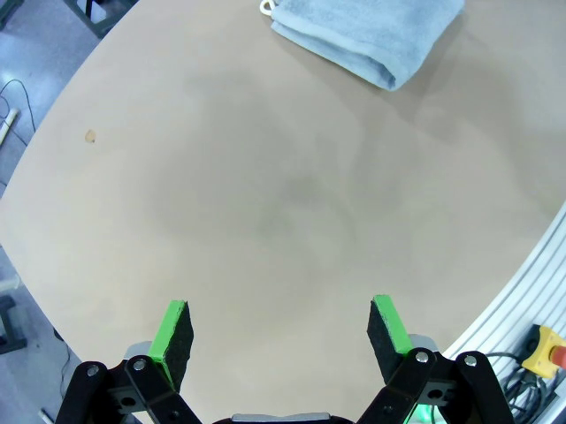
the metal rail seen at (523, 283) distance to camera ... 433 millimeters.
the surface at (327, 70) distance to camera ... 320 millimeters.
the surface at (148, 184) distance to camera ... 345 millimeters.
